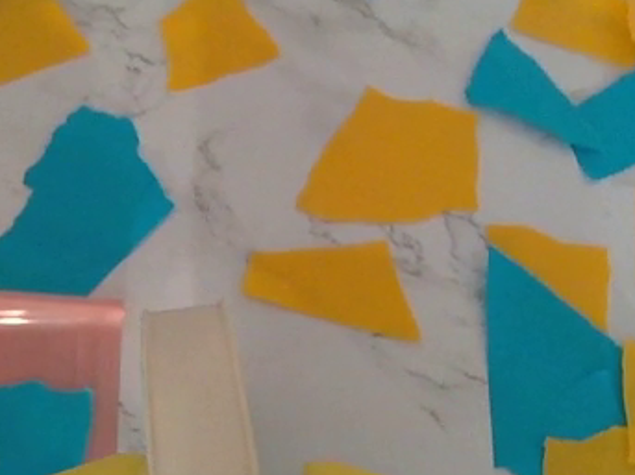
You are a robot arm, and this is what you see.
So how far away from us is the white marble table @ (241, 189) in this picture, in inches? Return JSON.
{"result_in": 11.6}
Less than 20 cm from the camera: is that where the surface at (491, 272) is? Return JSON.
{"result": false}
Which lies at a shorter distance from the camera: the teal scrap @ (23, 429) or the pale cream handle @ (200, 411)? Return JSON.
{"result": "pale cream handle"}
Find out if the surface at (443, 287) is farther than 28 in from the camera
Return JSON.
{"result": false}
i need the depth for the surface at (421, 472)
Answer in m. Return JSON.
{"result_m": 0.262}
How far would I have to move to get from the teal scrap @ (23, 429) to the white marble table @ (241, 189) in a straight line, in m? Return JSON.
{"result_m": 0.123}
